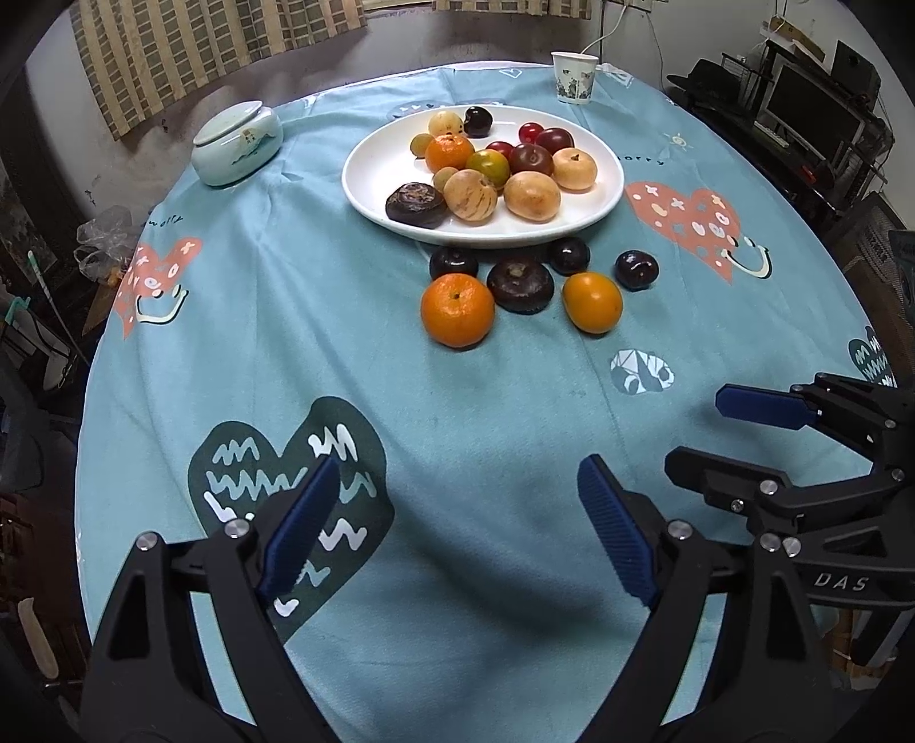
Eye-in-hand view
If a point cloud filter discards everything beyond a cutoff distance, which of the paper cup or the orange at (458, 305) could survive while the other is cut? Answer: the orange
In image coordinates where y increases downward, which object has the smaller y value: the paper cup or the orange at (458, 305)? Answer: the paper cup
